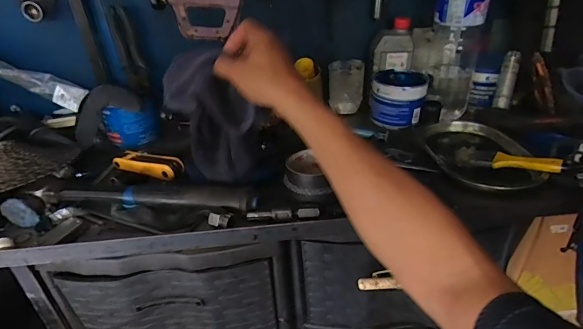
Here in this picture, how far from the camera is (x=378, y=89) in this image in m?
0.70

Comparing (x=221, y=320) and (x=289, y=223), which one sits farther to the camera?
(x=221, y=320)

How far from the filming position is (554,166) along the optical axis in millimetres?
523

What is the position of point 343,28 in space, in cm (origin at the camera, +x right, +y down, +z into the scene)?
(10.5, -27.2, 74.8)

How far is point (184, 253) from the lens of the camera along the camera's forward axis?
0.48 metres

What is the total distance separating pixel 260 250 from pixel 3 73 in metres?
0.58

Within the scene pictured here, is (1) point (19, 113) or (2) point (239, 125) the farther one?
(1) point (19, 113)

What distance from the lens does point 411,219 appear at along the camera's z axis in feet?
1.14

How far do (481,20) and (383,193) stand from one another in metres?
0.47

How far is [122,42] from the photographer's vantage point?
72.8 cm

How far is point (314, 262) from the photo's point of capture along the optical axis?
1.802 feet

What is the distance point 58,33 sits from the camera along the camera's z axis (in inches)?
28.21

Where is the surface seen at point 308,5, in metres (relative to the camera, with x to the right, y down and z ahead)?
(0.035, -0.316, 0.743)

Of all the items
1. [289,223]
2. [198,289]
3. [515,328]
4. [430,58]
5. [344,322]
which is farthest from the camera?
[430,58]

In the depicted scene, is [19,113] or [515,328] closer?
[515,328]

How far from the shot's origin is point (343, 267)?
0.56m

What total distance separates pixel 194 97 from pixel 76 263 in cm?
26.5

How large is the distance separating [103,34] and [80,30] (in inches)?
1.54

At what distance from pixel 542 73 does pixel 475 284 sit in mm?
521

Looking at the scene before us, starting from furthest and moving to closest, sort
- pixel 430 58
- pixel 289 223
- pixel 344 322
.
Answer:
1. pixel 430 58
2. pixel 344 322
3. pixel 289 223

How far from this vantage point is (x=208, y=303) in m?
0.54

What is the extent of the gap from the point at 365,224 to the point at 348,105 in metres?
0.44

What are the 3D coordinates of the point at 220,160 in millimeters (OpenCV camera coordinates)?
(-101, -6, 531)
